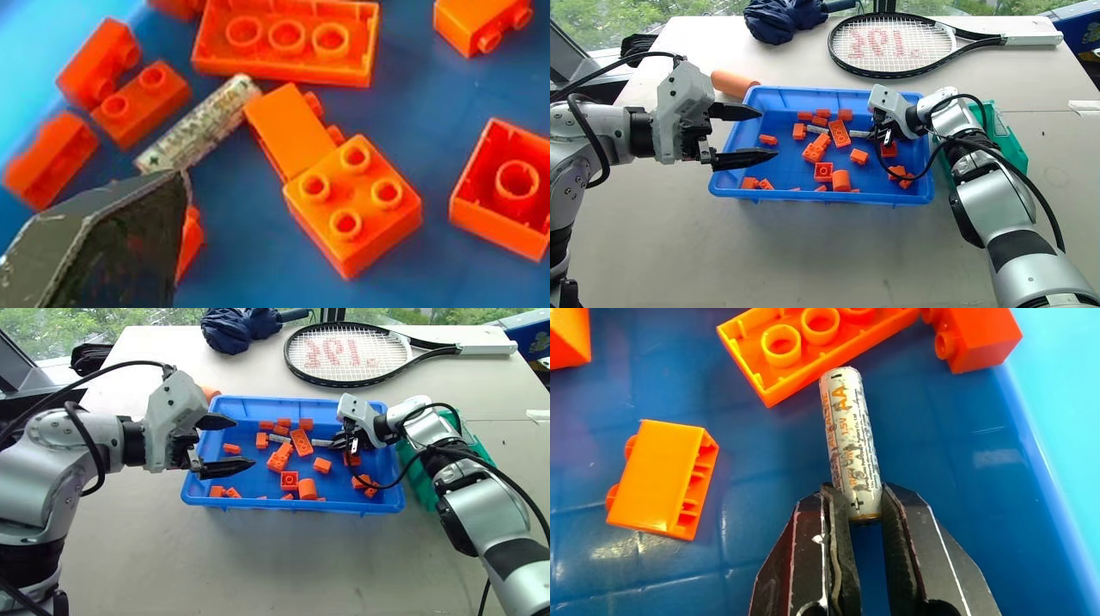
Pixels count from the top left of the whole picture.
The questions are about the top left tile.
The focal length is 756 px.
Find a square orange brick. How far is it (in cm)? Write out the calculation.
Pixel: (353, 202)
Endpoints: (320, 161), (389, 248)
Span in pixels = sqrt((389 - 320)**2 + (248 - 161)**2) = 111 px
True span ~ 3.2 cm
Depth = focal length * true span / span in pixels = 756 * 3.2 / 111 = 21.8 cm
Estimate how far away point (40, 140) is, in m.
0.233
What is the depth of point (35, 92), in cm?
23.5
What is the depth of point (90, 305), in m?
0.068
